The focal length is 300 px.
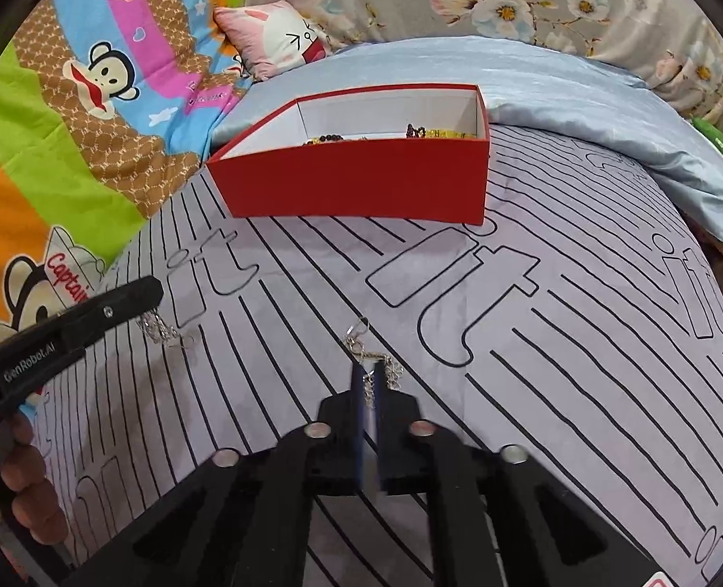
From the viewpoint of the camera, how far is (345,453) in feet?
0.23

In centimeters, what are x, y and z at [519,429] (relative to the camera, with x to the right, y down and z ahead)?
(7.3, 6.3, 11.3)

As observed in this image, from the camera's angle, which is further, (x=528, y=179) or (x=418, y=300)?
(x=528, y=179)

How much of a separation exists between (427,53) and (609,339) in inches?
34.09

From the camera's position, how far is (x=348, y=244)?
0.685 ft

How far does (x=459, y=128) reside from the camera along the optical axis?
298 mm

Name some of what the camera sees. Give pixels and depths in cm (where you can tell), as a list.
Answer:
- silver earring (371,355): 15.4 cm
- red box (356,178): 19.7 cm
- thin silver chain (162,331)

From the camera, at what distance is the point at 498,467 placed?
0.06 meters

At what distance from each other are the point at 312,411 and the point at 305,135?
35.8cm

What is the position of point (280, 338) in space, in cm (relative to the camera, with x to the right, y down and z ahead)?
(-4.8, 2.7, 17.2)

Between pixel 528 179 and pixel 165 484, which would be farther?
pixel 528 179

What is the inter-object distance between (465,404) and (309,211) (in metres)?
0.19

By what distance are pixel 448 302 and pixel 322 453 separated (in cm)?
11.9

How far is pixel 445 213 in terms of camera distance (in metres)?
0.20

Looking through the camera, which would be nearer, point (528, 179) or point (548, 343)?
point (548, 343)

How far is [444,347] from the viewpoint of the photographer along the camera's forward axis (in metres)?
0.15

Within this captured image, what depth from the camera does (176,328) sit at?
0.634 ft

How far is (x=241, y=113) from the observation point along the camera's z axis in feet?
1.47
